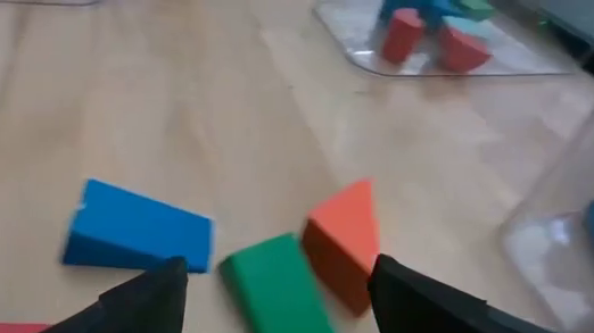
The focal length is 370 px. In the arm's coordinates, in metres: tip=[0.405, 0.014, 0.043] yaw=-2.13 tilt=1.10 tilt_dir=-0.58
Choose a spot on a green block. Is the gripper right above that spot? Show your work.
Green block: at (283, 313)
Going straight down, the gripper lands at: (269, 321)
Error right in the picture ≈ 0.006 m
Error up in the picture ≈ 0.004 m
Picture right, in the arm's axes = (cos(yaw), sin(yaw)) = (cos(-2.13), sin(-2.13)) = (-0.531, -0.848)
Picture up, in the arm's axes = (-sin(yaw), cos(yaw)) = (0.848, -0.531)
Move = error right × picture right + error up × picture up = 0.006 × (-0.531, -0.848) + 0.004 × (0.848, -0.531) = (0.000, -0.007) m
Goal = tip + move = (0.405, 0.014) + (0.000, -0.007) = (0.405, 0.007) m
Distance to move = √(0.000² + (-0.007)²) = 0.007 m
Lined up (within 0.02 m)? 0.007 < 0.02, so yes
